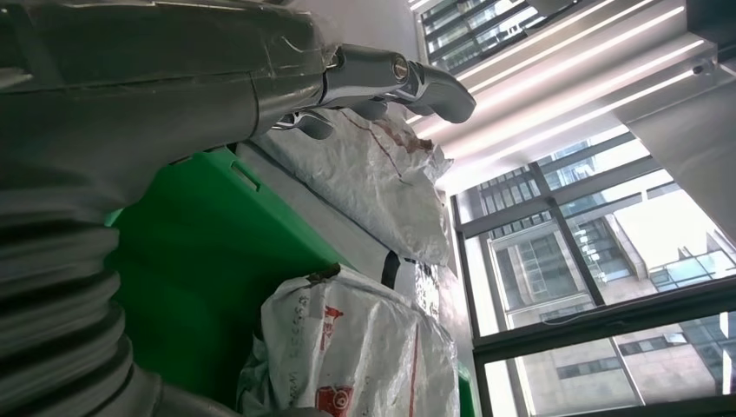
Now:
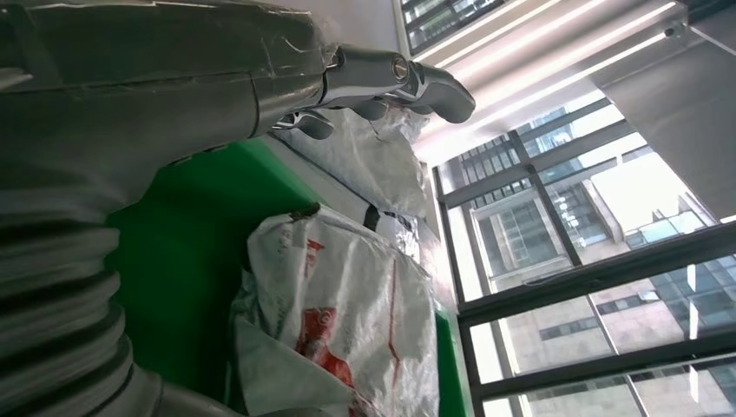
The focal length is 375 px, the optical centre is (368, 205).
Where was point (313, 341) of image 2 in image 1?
out of view
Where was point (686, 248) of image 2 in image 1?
[717, 293]
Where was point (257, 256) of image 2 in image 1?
[270, 325]
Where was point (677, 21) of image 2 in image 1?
[706, 59]
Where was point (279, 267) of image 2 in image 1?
[293, 339]
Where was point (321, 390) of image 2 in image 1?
out of view
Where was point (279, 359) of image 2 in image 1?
out of view
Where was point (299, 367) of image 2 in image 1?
out of view
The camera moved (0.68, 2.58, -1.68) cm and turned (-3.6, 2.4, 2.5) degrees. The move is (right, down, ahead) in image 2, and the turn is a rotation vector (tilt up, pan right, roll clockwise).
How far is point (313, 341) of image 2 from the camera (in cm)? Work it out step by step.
Same point in image 1: out of view, so can't triangulate
Depth by eye: about 21.5 cm
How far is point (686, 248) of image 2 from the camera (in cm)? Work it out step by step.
Same point in image 1: (717, 293)
Lens distortion: small
Corrected for the turn = (717, 293) rotated by (3.6, -2.4, -2.5) degrees = (688, 252)
Shift in y = 252 - 248 = 4 px, too small to triangulate
Depth by eye: about 251.8 cm
